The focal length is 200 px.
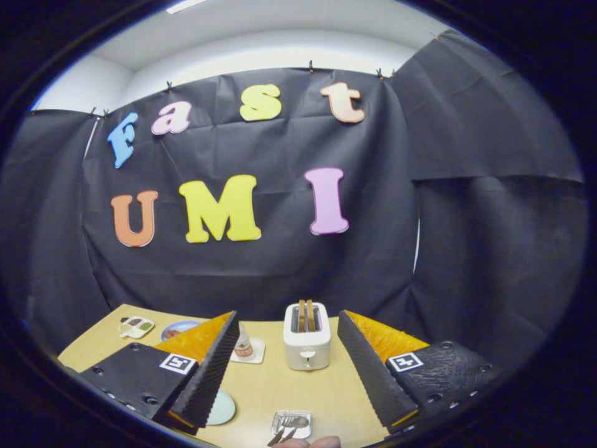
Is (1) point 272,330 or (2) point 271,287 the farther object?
(2) point 271,287

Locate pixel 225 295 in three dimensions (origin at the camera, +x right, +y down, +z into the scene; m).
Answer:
(-0.317, 0.360, 0.782)

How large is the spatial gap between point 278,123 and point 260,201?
0.391 metres

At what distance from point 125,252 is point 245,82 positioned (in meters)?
1.136

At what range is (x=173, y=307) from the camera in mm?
763

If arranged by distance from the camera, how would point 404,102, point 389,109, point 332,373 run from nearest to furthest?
point 332,373 → point 404,102 → point 389,109

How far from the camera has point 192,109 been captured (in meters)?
0.685

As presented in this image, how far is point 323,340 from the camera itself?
1.289 feet

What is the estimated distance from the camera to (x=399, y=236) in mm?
767

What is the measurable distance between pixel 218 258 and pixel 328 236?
18.14 inches

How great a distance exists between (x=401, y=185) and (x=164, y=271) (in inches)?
44.38

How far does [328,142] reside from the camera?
76.1 cm

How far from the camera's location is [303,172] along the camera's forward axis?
0.771 meters

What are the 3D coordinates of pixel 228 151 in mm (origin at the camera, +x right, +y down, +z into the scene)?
(-282, -341, 733)

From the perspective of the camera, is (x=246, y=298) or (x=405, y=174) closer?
(x=405, y=174)

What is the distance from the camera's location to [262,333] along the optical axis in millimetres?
620

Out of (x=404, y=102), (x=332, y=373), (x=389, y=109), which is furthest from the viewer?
(x=389, y=109)

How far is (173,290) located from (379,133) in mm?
1236

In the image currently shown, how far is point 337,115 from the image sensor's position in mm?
739

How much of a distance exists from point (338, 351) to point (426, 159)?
84.3 cm

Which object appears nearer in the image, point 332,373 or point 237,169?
point 332,373

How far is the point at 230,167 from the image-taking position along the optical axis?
74.2 cm

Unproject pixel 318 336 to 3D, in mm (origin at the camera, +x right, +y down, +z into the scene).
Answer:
(52, 309, 408)
